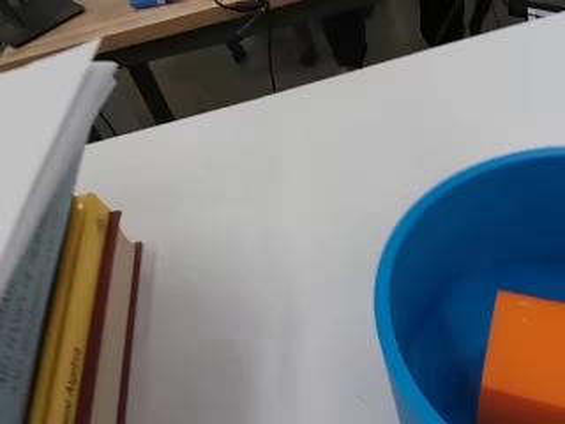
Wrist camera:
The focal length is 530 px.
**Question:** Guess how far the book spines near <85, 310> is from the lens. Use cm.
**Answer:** 32.8

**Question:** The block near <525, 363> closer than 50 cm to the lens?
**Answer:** Yes

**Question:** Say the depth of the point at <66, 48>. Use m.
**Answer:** 0.986

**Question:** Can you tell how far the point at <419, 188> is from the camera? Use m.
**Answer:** 0.400

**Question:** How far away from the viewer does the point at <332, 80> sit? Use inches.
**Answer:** 20.2

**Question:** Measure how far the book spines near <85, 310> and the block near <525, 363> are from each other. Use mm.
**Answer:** 244

